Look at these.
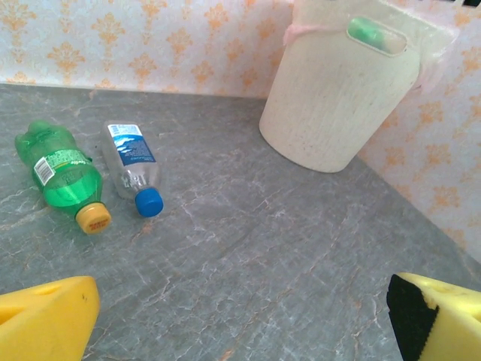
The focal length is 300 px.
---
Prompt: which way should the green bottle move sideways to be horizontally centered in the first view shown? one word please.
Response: Right.

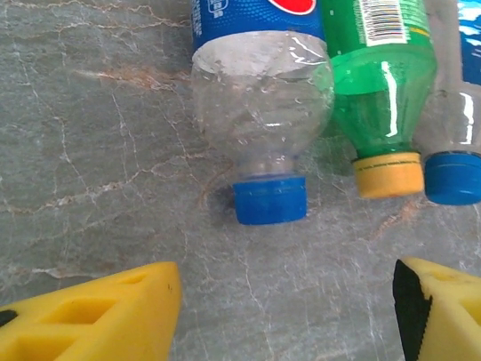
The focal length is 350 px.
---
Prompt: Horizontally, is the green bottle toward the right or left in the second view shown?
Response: Right.

